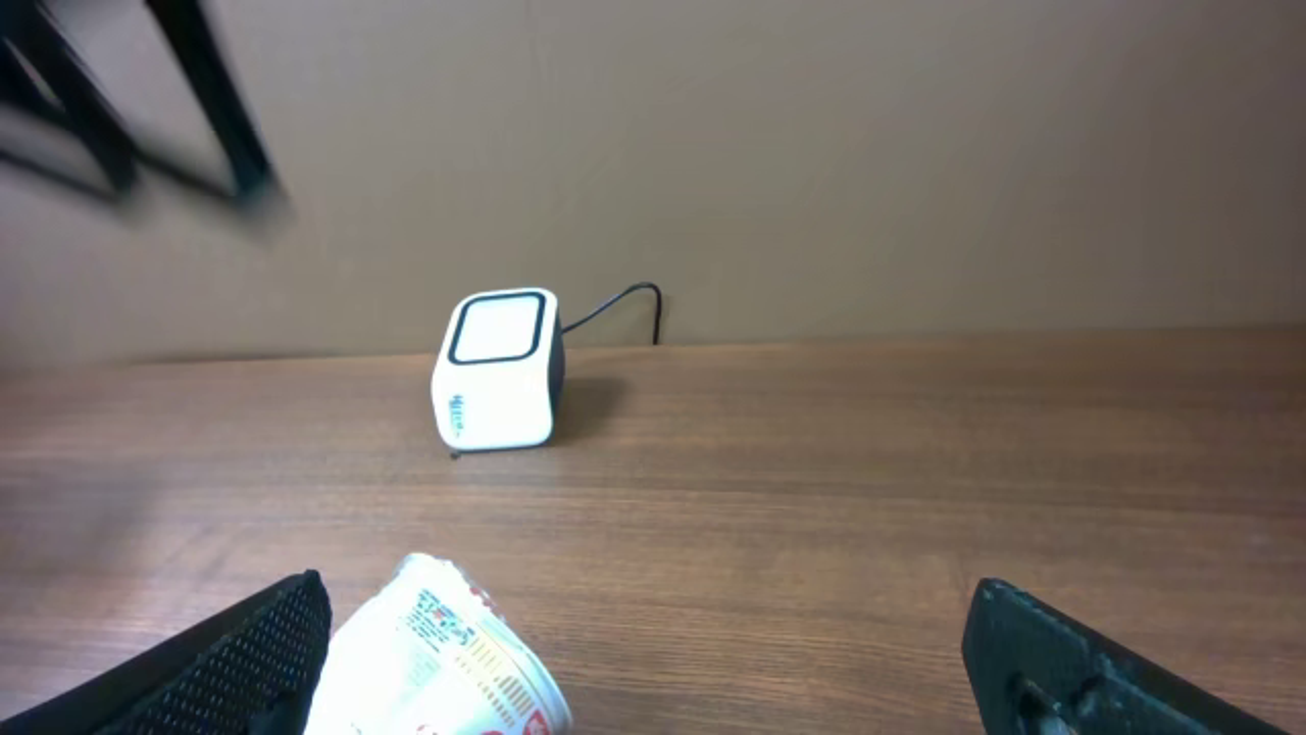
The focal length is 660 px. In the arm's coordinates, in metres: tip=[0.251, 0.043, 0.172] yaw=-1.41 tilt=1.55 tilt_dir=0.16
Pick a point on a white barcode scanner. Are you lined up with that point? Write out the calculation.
White barcode scanner: pixel (500, 364)
Where the gripper would land if lowered straight down: below the picture
Error right in the picture ≈ -0.124 m
Error up in the picture ≈ 0.373 m
Picture right, in the arm's axes = (cos(yaw), sin(yaw)) = (cos(-1.41), sin(-1.41)) = (0.160, -0.987)
Picture up, in the arm's axes = (-sin(yaw), cos(yaw)) = (0.987, 0.160)
Move = error right * picture right + error up * picture up = -0.124 * (0.160, -0.987) + 0.373 * (0.987, 0.160) = (0.348, 0.182) m
Target = tip + move = (0.251, 0.043) + (0.348, 0.182) = (0.599, 0.225) m
Distance to move = sqrt(0.348^2 + 0.182^2) = 0.393 m
Lined up (within 0.02 m)? 0.393 >= 0.02, so no
